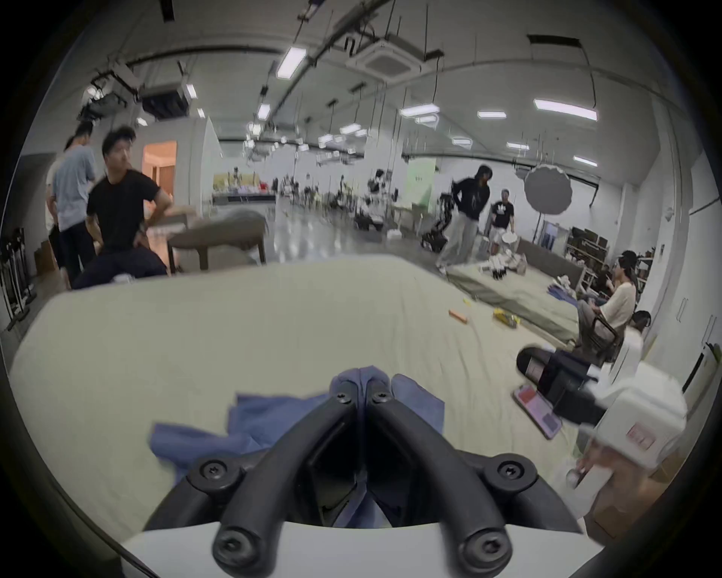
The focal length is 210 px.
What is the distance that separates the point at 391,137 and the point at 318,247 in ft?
18.093

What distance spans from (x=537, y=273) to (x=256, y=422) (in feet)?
10.435

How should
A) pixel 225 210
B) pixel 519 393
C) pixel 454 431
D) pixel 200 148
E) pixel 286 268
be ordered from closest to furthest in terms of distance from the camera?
pixel 454 431 < pixel 519 393 < pixel 286 268 < pixel 225 210 < pixel 200 148

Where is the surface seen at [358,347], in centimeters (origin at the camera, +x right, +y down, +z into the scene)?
(-0.7, 13.9, 49.4)

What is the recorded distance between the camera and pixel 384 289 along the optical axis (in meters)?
0.813

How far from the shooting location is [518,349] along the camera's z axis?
1.835 feet

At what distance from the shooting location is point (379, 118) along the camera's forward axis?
5598mm

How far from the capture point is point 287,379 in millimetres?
373

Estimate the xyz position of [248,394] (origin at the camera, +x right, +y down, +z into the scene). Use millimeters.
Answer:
(-203, 189, 320)

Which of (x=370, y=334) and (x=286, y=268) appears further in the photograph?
(x=286, y=268)

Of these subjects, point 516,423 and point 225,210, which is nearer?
point 516,423

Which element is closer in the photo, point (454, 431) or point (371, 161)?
point (454, 431)

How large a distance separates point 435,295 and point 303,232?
3840mm

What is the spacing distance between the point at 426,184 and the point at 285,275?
5.118 meters

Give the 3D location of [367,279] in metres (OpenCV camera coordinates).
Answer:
(0.024, -0.040, 0.869)

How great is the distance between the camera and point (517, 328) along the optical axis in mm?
684

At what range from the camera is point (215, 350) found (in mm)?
390

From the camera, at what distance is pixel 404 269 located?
1.070 m

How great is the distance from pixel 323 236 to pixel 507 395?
13.135ft

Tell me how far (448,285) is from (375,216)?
4.429 m

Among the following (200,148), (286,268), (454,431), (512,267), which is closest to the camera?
(454,431)

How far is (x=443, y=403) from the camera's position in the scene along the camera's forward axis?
1.205 ft

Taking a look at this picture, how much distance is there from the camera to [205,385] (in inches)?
11.99
